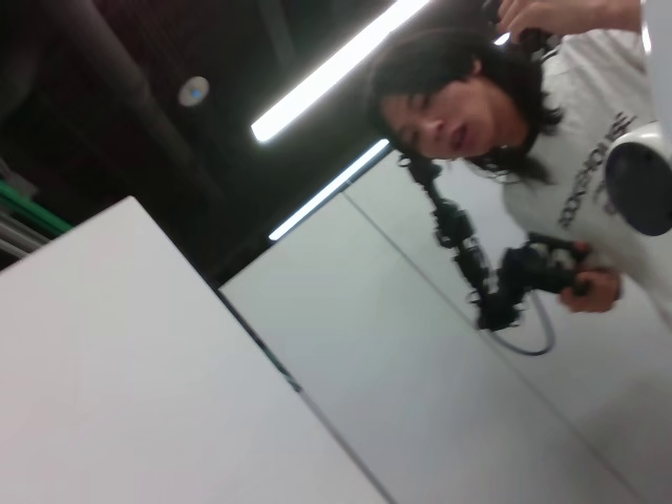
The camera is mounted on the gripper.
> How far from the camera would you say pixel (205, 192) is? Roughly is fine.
468 centimeters
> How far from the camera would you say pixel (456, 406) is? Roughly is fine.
135 centimeters
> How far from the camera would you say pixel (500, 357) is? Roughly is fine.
137 centimeters
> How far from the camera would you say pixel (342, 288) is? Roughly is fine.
149 centimeters
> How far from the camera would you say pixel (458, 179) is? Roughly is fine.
155 centimeters
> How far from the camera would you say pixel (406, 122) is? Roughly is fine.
101 centimeters
